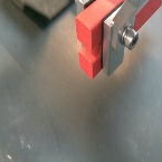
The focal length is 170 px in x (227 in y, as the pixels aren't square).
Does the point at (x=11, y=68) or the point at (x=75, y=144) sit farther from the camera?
the point at (x=11, y=68)
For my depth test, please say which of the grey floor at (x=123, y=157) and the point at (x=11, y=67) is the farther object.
the point at (x=11, y=67)
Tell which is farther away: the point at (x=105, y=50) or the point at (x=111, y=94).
the point at (x=111, y=94)
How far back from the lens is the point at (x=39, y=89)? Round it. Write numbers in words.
eighteen centimetres
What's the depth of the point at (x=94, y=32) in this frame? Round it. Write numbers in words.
twelve centimetres
